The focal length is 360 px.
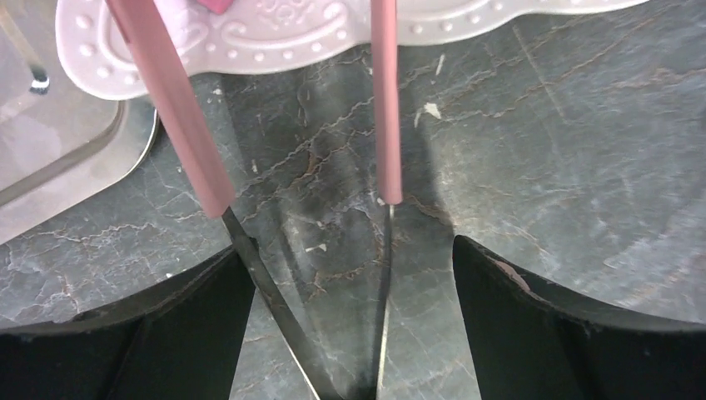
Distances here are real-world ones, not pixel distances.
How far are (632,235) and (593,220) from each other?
0.78 inches

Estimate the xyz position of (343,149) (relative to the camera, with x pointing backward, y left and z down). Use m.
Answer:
(-0.146, 0.006, -0.021)

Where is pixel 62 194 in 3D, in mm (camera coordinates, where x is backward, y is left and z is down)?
(-136, 113, -3)

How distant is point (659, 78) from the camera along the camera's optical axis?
143 mm

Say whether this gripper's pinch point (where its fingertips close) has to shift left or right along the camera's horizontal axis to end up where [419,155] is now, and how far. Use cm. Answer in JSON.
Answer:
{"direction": "right", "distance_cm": 2.7}

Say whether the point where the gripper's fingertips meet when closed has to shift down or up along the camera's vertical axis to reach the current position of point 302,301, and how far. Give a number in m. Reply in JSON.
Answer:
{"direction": "down", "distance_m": 0.026}

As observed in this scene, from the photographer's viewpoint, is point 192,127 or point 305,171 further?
point 305,171

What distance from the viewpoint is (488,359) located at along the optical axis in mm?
111

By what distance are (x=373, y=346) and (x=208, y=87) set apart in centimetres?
13.1

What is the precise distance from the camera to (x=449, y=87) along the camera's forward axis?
142mm

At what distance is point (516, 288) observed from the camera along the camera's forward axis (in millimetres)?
93

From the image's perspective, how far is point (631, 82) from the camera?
143mm

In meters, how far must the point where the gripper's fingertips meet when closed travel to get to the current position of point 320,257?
0.017

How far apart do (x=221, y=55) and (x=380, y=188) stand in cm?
7.5

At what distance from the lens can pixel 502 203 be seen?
0.152 meters

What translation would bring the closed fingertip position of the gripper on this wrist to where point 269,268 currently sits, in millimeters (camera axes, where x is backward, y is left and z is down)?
(-6, 37, 10)

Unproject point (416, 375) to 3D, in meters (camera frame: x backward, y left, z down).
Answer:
(-0.169, -0.027, 0.082)

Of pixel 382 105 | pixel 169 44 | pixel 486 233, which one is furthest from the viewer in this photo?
pixel 486 233

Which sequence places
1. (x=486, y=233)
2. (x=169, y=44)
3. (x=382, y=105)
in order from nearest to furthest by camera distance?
(x=169, y=44) < (x=382, y=105) < (x=486, y=233)

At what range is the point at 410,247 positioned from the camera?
155 mm

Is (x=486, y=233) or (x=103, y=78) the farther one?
(x=486, y=233)

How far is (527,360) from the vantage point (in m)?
0.085

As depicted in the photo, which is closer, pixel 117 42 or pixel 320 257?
pixel 117 42

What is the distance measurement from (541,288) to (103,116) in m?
0.164

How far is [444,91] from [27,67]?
160mm

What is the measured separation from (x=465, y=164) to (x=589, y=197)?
0.185ft

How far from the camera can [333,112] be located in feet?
0.469
